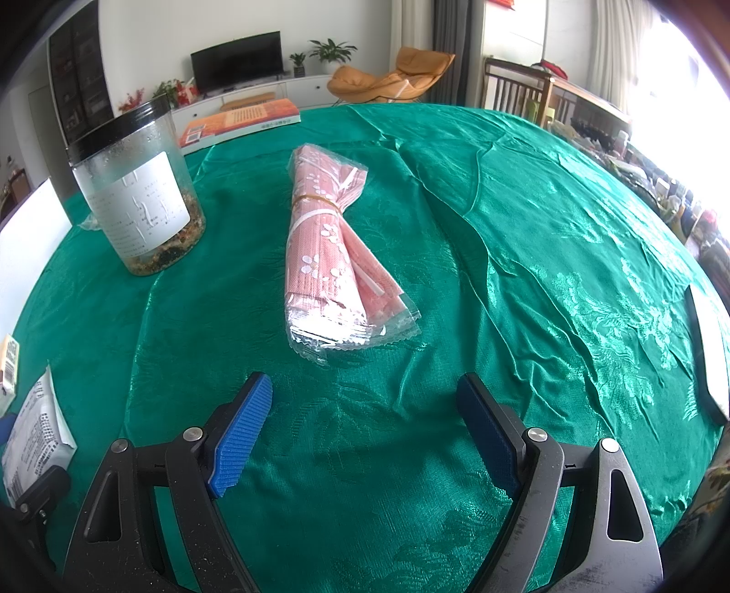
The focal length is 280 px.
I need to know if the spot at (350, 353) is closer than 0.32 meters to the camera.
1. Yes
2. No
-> 1. Yes
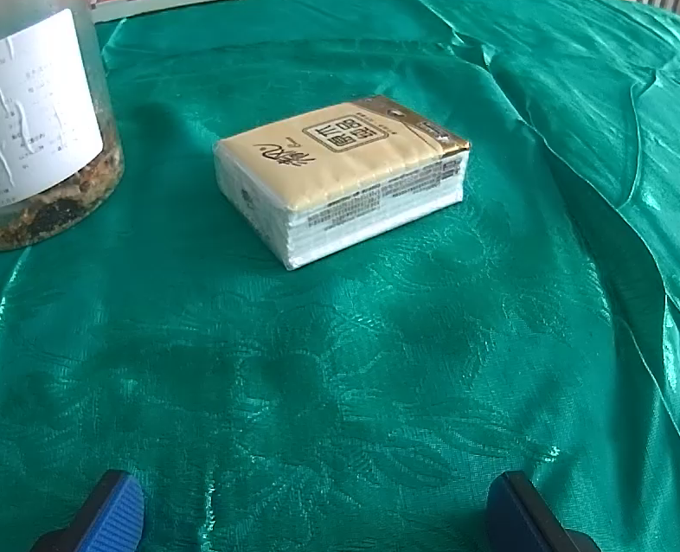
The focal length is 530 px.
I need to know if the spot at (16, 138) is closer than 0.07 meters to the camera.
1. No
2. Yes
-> 1. No
